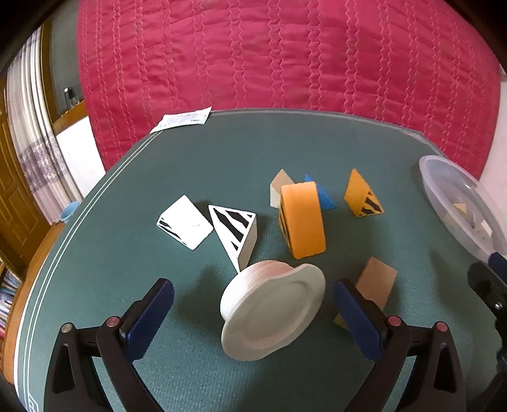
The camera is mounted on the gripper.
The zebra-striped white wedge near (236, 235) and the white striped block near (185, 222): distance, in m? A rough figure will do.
approx. 0.06 m

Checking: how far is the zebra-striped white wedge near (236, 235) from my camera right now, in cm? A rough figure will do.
approx. 13 cm

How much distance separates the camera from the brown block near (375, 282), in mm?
approx. 119 mm

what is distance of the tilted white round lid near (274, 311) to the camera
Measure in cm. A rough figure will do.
approx. 9 cm

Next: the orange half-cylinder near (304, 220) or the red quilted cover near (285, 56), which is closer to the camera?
the orange half-cylinder

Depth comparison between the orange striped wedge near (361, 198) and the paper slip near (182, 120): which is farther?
the paper slip

